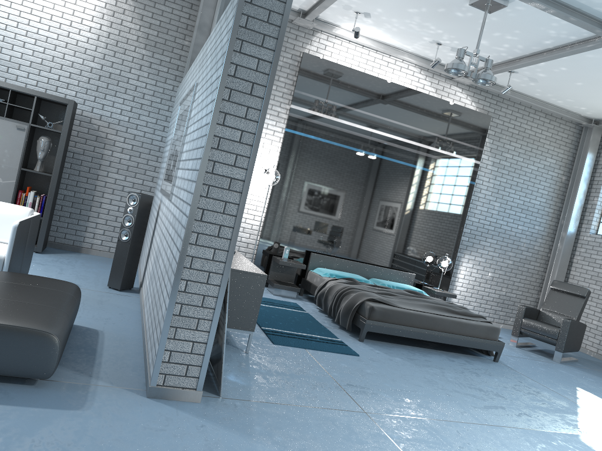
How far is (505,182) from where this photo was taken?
9.09 metres

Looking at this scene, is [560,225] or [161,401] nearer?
[161,401]

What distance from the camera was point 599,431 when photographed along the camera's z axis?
14.9 feet

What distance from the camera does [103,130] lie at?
7.00 metres

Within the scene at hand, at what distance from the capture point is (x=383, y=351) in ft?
18.2

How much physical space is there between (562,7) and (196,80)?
390cm

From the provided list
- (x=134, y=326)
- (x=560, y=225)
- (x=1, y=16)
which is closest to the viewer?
(x=134, y=326)

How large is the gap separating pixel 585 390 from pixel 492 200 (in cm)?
385

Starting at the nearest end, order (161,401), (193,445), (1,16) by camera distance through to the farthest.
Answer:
(193,445) → (161,401) → (1,16)

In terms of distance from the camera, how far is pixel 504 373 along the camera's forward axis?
5.89 m

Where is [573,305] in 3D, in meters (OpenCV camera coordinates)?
(4.11, 1.20, 7.86)

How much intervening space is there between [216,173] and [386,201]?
5.52 metres

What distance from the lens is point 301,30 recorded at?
7688 millimetres

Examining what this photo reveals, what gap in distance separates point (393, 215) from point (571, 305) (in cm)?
297

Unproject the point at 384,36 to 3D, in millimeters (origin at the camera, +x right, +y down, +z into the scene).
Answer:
(1213, -2765, 7602)

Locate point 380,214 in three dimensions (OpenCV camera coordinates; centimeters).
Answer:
(125, -18, 824)

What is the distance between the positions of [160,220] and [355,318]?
2442 mm

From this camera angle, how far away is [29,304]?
3154mm

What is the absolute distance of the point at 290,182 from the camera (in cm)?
773

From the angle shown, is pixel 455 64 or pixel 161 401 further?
pixel 455 64

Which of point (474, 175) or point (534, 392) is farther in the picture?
point (474, 175)

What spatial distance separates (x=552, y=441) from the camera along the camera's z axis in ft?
13.0

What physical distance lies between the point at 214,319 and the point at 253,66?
4.98 ft
